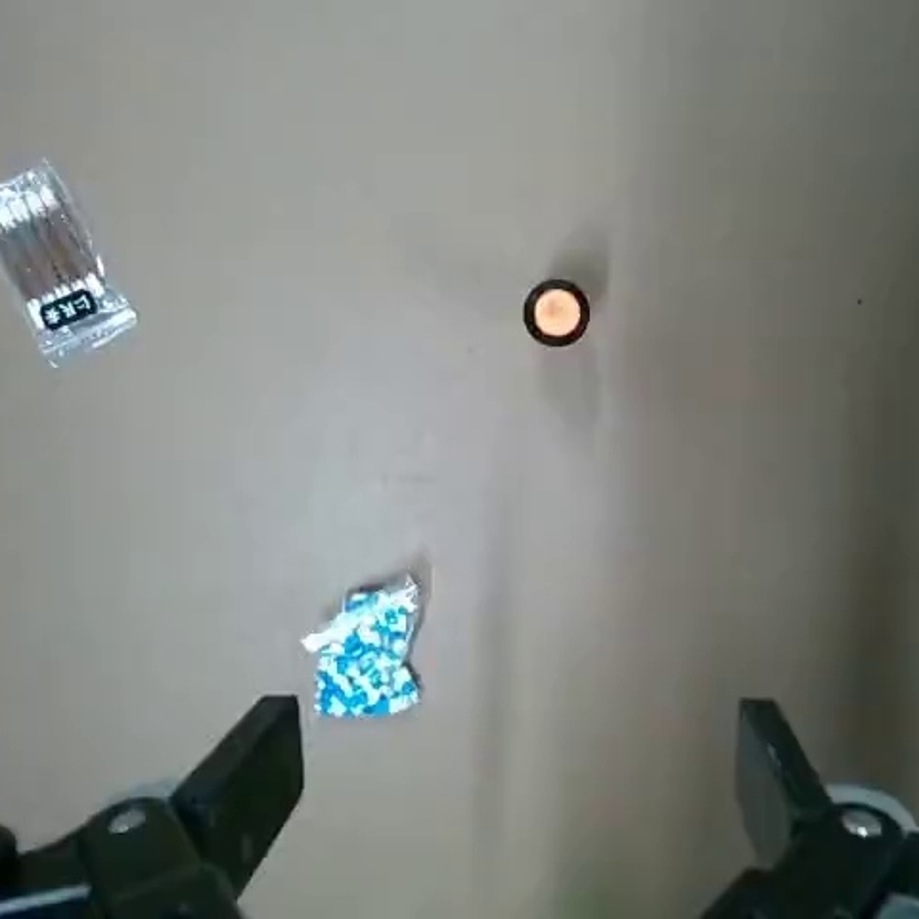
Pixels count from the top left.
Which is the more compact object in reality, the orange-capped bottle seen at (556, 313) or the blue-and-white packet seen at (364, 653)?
the orange-capped bottle
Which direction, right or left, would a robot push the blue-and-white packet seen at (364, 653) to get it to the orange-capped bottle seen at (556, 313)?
right
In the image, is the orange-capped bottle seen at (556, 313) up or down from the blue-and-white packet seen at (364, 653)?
up
